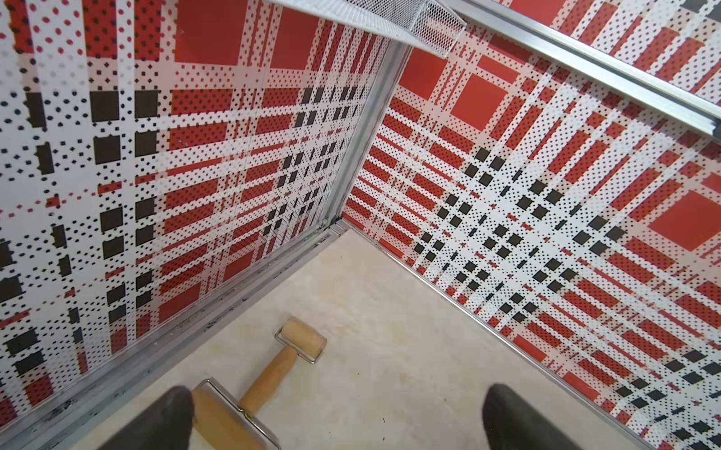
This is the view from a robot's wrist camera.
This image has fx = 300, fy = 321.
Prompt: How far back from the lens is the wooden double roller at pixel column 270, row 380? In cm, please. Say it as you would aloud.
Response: thirty-six centimetres

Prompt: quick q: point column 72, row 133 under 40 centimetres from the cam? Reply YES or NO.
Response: YES

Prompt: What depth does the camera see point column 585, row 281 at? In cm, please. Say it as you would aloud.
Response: sixty centimetres

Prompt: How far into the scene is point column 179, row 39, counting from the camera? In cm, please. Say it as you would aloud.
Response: twenty-three centimetres

